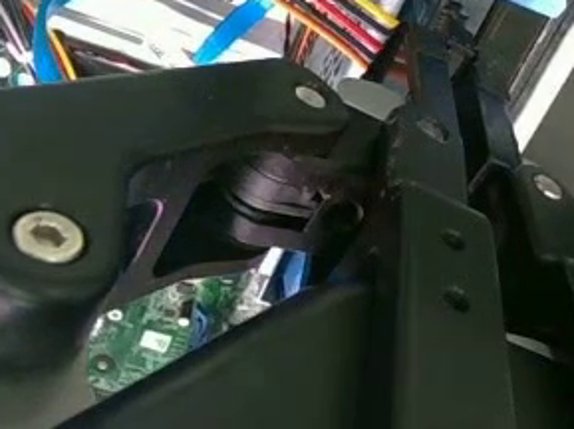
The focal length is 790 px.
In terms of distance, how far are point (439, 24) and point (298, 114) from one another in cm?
6.7

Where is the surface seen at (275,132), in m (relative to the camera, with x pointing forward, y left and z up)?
(0.102, 0.001, 0.011)

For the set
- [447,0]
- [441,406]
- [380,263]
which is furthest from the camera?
[447,0]

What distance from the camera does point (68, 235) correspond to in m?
0.07

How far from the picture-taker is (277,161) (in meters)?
0.11

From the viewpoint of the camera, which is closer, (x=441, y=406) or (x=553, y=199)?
(x=441, y=406)

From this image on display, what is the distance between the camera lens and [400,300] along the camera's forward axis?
79mm

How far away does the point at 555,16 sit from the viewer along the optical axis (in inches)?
6.22

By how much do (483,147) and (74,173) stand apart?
0.07 m

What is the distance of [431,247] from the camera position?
0.291 ft

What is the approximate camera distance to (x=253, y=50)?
0.33m

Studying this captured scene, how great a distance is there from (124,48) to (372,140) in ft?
0.75

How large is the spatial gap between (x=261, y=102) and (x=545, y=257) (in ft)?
0.14

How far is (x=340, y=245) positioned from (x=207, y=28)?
0.23 meters

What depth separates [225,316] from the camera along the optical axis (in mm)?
377

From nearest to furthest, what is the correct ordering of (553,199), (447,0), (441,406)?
(441,406)
(553,199)
(447,0)

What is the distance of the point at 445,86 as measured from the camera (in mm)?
135

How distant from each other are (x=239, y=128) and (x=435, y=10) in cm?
8.0

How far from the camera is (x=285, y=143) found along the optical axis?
0.10 metres

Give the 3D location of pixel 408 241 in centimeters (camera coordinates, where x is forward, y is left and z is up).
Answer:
(8.7, -1.3, -0.3)

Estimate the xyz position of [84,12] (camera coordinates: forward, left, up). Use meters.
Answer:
(0.320, 0.080, 0.081)

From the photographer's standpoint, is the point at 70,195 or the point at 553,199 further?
the point at 553,199
